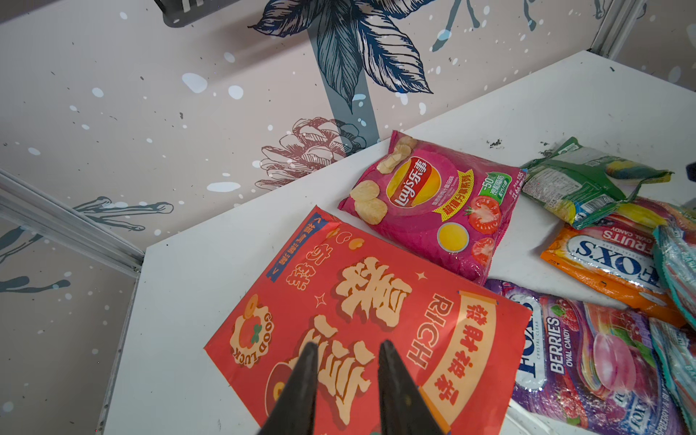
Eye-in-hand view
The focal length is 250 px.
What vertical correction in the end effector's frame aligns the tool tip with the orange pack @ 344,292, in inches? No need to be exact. It's 4 in down.
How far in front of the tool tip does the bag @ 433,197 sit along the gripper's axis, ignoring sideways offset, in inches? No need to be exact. Estimated 11 in.
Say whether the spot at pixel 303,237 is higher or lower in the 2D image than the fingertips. The spot at pixel 303,237 is higher in the 2D image.
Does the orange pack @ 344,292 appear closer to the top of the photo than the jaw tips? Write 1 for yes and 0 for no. 1.
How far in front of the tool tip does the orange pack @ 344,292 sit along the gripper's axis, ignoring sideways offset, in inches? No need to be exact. Estimated 5 in.
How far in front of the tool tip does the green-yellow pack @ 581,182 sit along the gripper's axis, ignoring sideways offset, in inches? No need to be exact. Estimated 10 in.
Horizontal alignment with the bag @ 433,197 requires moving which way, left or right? Right!
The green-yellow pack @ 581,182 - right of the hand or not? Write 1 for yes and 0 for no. 1
